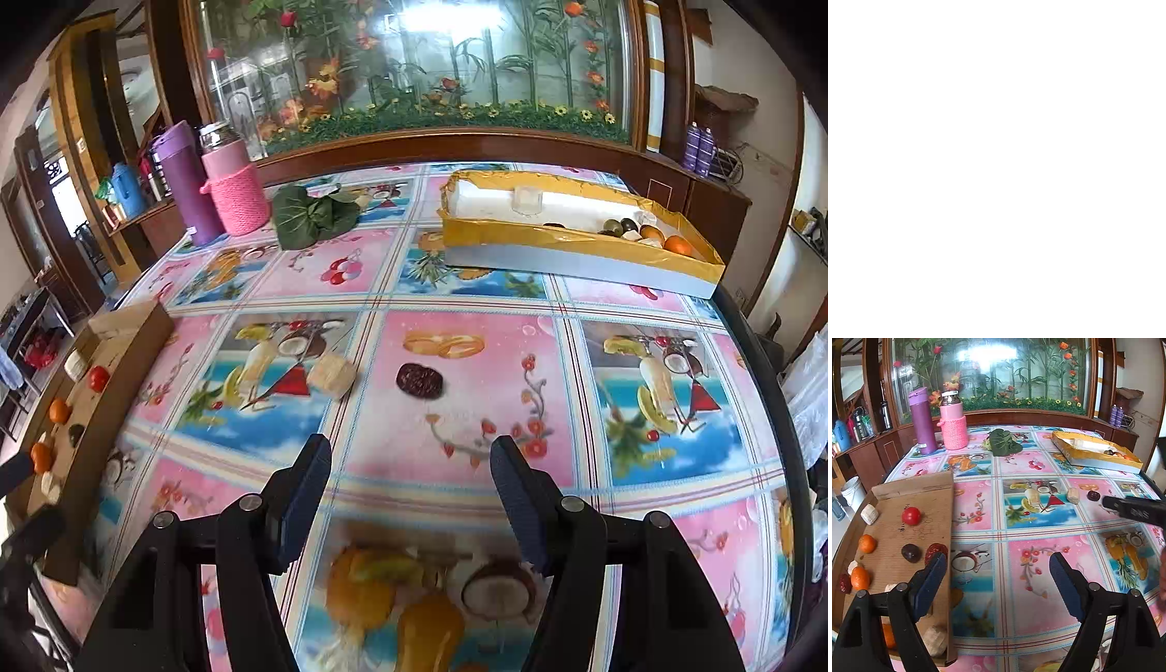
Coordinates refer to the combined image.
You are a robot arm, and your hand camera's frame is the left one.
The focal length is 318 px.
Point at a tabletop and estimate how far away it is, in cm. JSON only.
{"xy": [467, 289], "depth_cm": 25.2}
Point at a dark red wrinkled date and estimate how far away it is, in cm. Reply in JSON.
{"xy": [420, 382], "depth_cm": 18.3}
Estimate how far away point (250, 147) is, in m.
1.100
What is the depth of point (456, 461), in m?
0.159
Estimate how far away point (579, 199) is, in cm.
33.8
